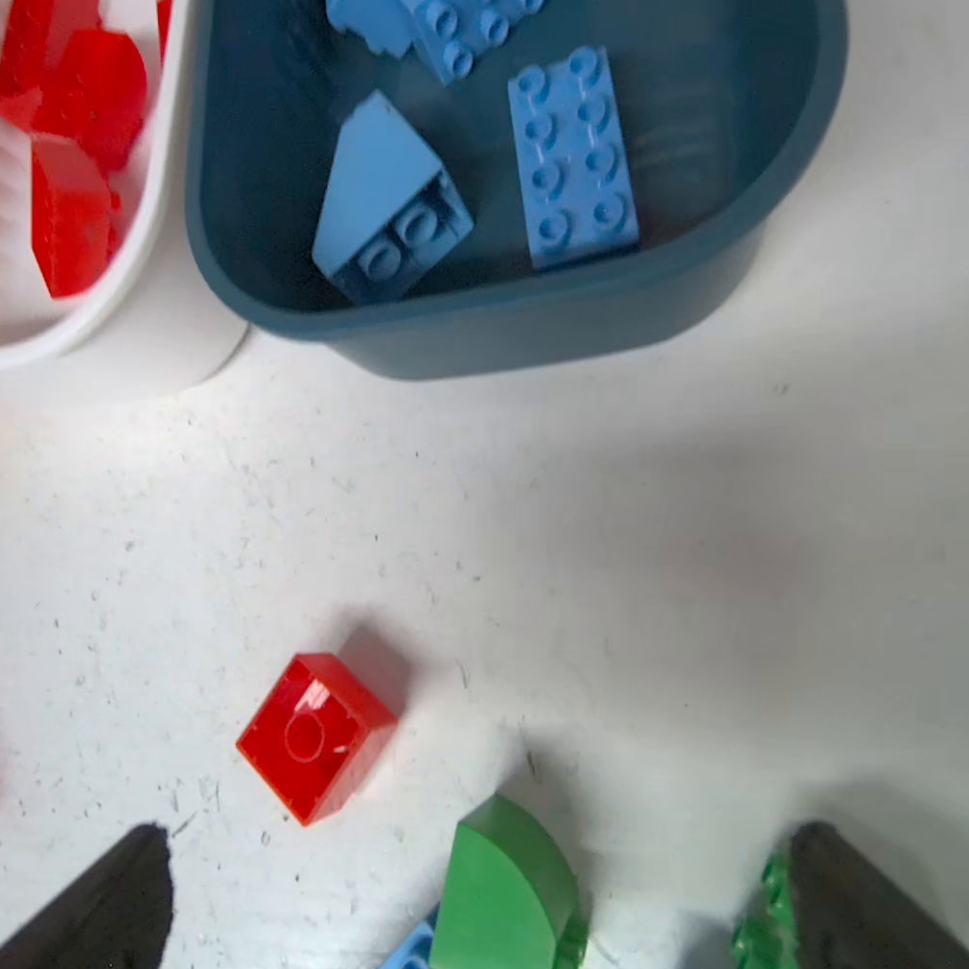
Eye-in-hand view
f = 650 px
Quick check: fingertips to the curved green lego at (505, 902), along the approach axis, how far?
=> ~0.031 m
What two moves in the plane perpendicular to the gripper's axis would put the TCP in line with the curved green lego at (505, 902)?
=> 0.007 m right; 0.060 m down
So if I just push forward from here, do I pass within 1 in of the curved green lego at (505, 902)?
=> no
